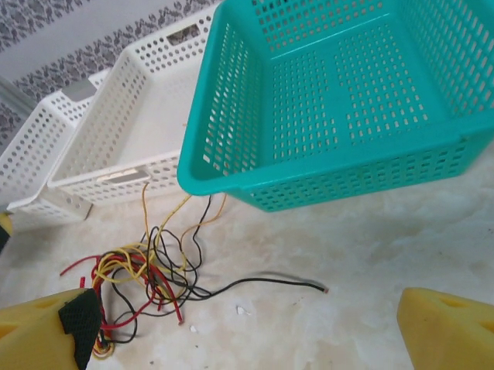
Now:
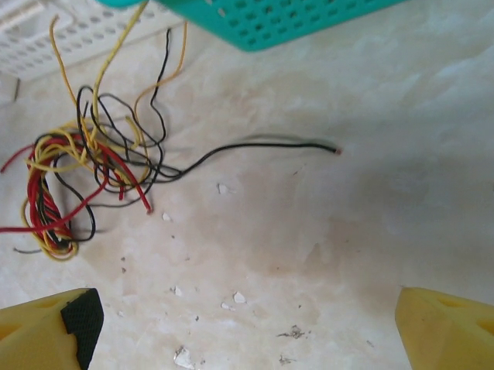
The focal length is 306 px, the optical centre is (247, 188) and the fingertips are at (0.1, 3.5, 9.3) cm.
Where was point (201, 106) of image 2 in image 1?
[230, 245]
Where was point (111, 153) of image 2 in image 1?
[158, 272]
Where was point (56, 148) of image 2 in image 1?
[116, 263]
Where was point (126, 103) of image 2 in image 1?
[176, 236]
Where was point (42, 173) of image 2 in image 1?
[101, 281]
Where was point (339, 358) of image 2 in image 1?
out of view
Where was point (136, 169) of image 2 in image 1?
[176, 287]
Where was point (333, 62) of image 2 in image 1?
[324, 226]
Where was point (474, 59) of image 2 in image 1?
[413, 237]
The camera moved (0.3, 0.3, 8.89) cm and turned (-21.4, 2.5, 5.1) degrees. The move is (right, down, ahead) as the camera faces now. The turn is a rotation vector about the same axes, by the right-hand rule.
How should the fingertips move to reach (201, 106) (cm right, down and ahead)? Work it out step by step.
Match in image 1: (230, 245)
Lens distortion: small
Without the rotation = (230, 245) rotated by (21.4, -2.5, -5.1) degrees = (216, 131)
Parallax in y = 131 - 106 = 25 px
Pixels from centre = 131 - 188 = -57 px
Depth = (focal length × move down - pixels from centre × move ahead) / parallax = (306 × 0.3 - (-57) × 8.89) / 25 = (91.8 - (-506.73)) / 25 = 598.53 / 25 = 23.9 cm
Right of the camera = (x - centre x) × depth / focal length = (201 - 247) × 23.9 / 306 = -3.6 cm
Down from the camera = (y - centre y) × depth / focal length = (106 - 188) × 23.9 / 306 = -6.4 cm
Offset = (right, down, depth) - fingertips = (-3.6, -6.4, 23.9) - (0.1, 3.5, 9.3) = (-3.7, -9.9, 14.6) cm
Would closing now pinch that exact spot? no
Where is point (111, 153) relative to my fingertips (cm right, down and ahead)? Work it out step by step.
Match in image 1: (158, 272)
Lens distortion: small
Without the rotation = (158, 272) rotated by (21.4, -2.5, -5.1) degrees = (149, 164)
Parallax in x = 149 - 111 = 38 px
Pixels from centre = 149 - 247 = -98 px
Depth = (focal length × move right - pixels from centre × move ahead) / parallax = (306 × 0.3 - (-98) × 8.89) / 38 = (91.8 - (-871.22)) / 38 = 963.02 / 38 = 25.3 cm
Right of the camera = (x - centre x) × depth / focal length = (111 - 247) × 25.3 / 306 = -11.2 cm
Down from the camera = (y - centre y) × depth / focal length = (153 - 188) × 25.3 / 306 = -2.9 cm
Offset = (right, down, depth) - fingertips = (-11.2, -2.9, 25.3) - (0.1, 3.5, 9.3) = (-11.3, -6.4, 16.0) cm
Would closing now pinch that exact spot? no
